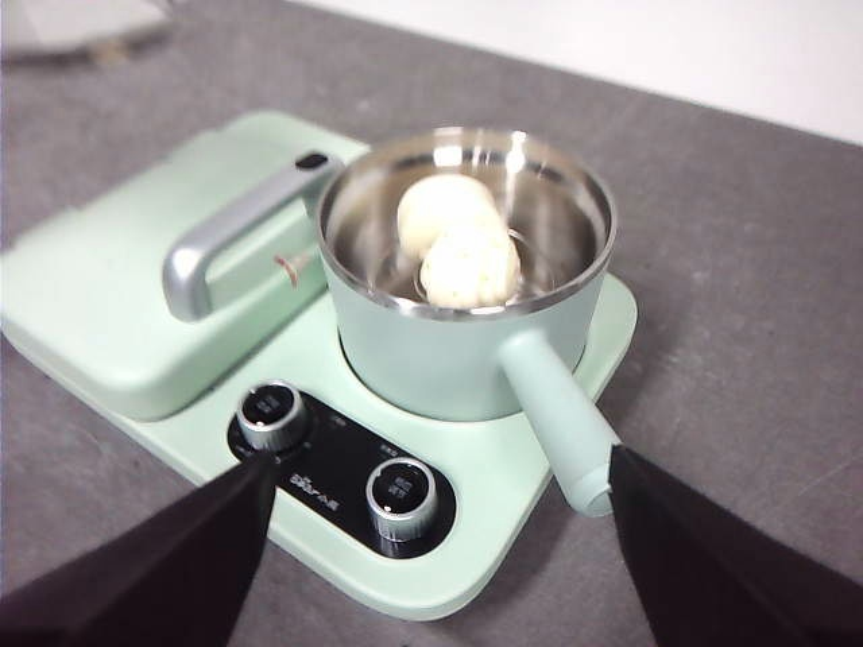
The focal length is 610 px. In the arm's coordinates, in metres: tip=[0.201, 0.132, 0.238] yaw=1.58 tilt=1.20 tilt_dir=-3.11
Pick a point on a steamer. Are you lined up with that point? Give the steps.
Steamer: at (432, 353)
Where the gripper would land if it went straight down: below the picture
Offset right in the picture: about -0.012 m
Offset up in the picture: about 0.135 m
Picture right, in the arm's axes = (cos(yaw), sin(yaw)) = (cos(1.58), sin(1.58)) = (-0.009, 1.000)
Picture up, in the arm's axes = (-sin(yaw), cos(yaw)) = (-1.000, -0.009)
Move = offset right * picture right + offset up * picture up = -0.012 * (-0.009, 1.000) + 0.135 * (-1.000, -0.009) = (-0.135, -0.013) m
Goal = tip + move = (0.201, 0.132) + (-0.135, -0.013) = (0.066, 0.119) m
Distance to move = sqrt((-0.135)^2 + (-0.013)^2) = 0.136 m
Lined up (within 0.02 m)? 0.136 >= 0.02, so no
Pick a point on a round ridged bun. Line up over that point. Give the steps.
Round ridged bun: at (468, 264)
Where the gripper would land if it went straight down: below the picture
Offset right in the picture: about 0.008 m
Offset up in the picture: about 0.183 m
Picture right, in the arm's axes = (cos(yaw), sin(yaw)) = (cos(1.58), sin(1.58)) = (-0.009, 1.000)
Picture up, in the arm's axes = (-sin(yaw), cos(yaw)) = (-1.000, -0.009)
Move = offset right * picture right + offset up * picture up = 0.008 * (-0.009, 1.000) + 0.183 * (-1.000, -0.009) = (-0.183, 0.006) m
Goal = tip + move = (0.201, 0.132) + (-0.183, 0.006) = (0.018, 0.138) m
Distance to move = sqrt((-0.183)^2 + 0.006^2) = 0.183 m
Lined up before moving (within 0.02 m)? 0.183 >= 0.02, so no
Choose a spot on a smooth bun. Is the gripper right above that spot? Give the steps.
Smooth bun: at (445, 206)
Where the gripper would land if it went straight down: below the picture
Offset right in the picture: about -0.004 m
Offset up in the picture: about 0.231 m
Picture right, in the arm's axes = (cos(yaw), sin(yaw)) = (cos(1.58), sin(1.58)) = (-0.009, 1.000)
Picture up, in the arm's axes = (-sin(yaw), cos(yaw)) = (-1.000, -0.009)
Move = offset right * picture right + offset up * picture up = -0.004 * (-0.009, 1.000) + 0.231 * (-1.000, -0.009) = (-0.231, -0.006) m
Goal = tip + move = (0.201, 0.132) + (-0.231, -0.006) = (-0.030, 0.126) m
Distance to move = sqrt((-0.231)^2 + (-0.006)^2) = 0.231 m
Lined up (within 0.02 m)? 0.231 >= 0.02, so no
